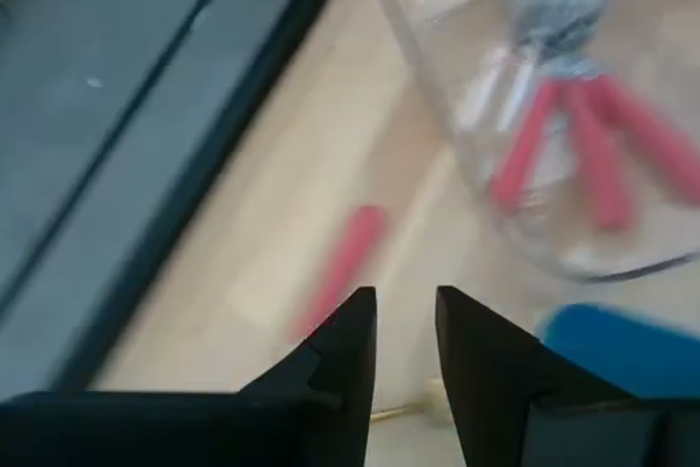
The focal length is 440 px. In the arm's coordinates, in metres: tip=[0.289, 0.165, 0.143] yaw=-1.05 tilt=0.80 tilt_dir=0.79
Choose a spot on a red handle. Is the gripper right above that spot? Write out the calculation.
Red handle: at (665, 145)
Where the gripper would land: (453, 367)
Error right in the image ~ 0.129 m
Error up in the image ~ 0.115 m
Image right, in the arm's axes = (cos(yaw), sin(yaw)) = (cos(-1.05), sin(-1.05)) = (0.498, -0.867)
Image up, in the arm's axes = (-sin(yaw), cos(yaw)) = (0.867, 0.498)
Move = error right * image right + error up * image up = 0.129 * (0.498, -0.867) + 0.115 * (0.867, 0.498) = (0.164, -0.055) m
Target = tip + move = (0.289, 0.165) + (0.164, -0.055) = (0.453, 0.110) m
Length of the move = sqrt(0.164**2 + (-0.055)**2) = 0.173 m
Lined up (within 0.02 m)? 0.173 >= 0.02, so no
